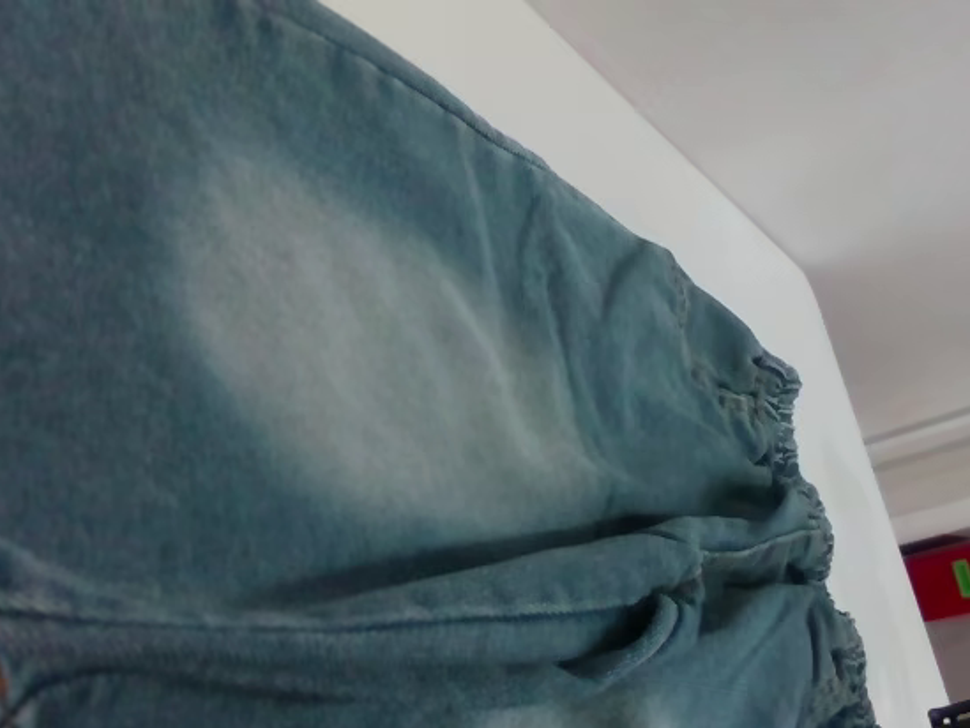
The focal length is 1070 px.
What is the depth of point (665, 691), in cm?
33.1
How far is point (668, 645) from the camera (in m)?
0.290
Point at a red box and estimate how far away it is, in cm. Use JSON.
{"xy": [963, 578], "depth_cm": 239.5}
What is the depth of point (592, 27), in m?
0.537
